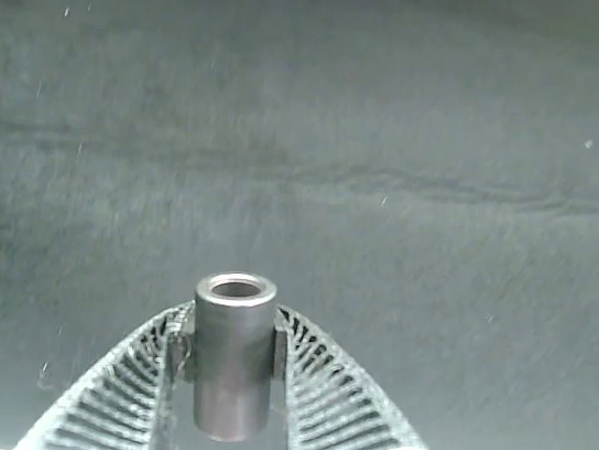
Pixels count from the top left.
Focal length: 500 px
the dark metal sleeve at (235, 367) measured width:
0.020 m
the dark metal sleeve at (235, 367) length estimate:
0.042 m
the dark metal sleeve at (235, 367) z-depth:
0.118 m
